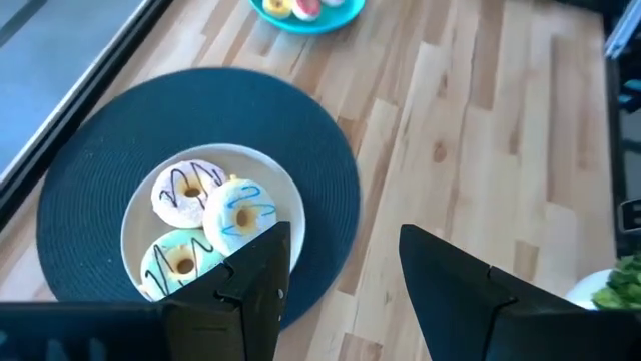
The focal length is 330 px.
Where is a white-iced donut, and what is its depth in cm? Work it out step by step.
Pixel: (185, 184)
Edges: (167, 223), (201, 160)
Apparent size = sqrt((201 - 167)**2 + (223 - 160)**2) = 72 px
Real size ~ 8.2 cm
Distance from the camera = focal length * real size / apparent size = 330 * 8.2 / 72 = 37.6 cm
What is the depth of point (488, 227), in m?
0.430
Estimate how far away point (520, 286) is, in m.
0.065
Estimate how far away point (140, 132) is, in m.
0.432
